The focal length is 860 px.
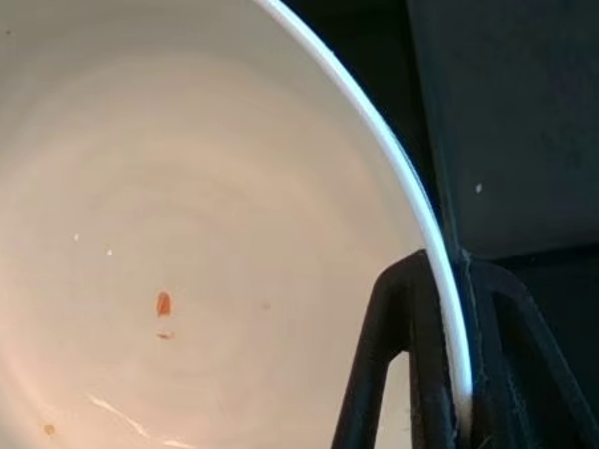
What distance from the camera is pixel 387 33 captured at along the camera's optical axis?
1.212 ft

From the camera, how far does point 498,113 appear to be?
0.356m

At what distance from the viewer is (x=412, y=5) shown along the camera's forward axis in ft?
1.207

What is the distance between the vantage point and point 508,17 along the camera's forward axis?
0.365m

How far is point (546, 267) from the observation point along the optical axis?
34.6 cm

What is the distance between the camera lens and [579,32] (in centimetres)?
36.1

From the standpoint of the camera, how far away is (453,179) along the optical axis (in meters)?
0.351

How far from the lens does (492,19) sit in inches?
14.38

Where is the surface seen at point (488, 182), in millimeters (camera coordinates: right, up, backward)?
(78, 17, -350)

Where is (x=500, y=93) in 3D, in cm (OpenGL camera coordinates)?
(8.4, 5.4, -35.8)

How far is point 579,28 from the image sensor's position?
0.361m
